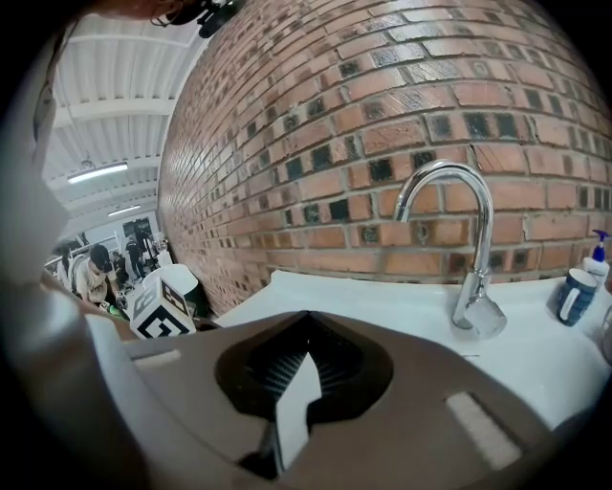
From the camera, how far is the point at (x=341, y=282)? Looks like 35 cm.
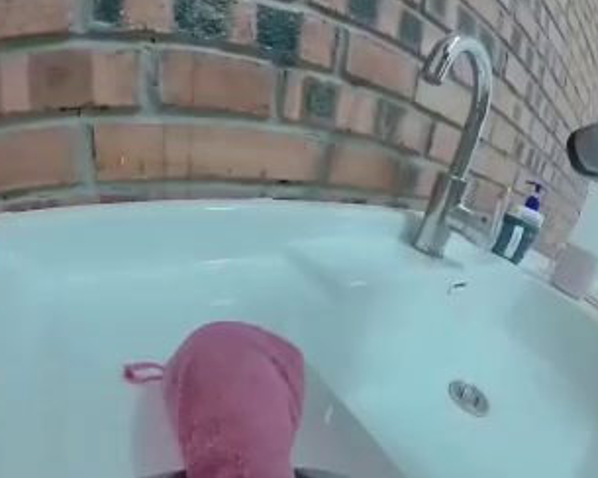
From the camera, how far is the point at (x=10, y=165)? Looks like 18 cm.
